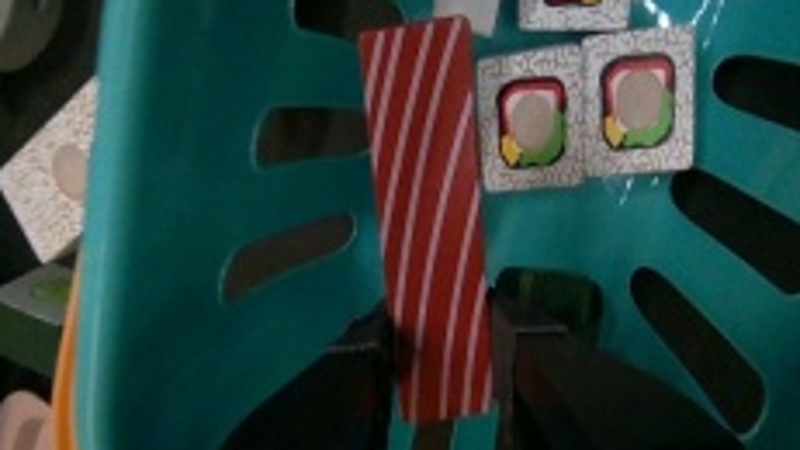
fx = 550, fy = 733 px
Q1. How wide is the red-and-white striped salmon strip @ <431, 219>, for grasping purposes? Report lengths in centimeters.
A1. About 2.3 cm.

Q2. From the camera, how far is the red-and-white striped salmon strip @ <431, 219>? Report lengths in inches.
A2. About 5.0 in.

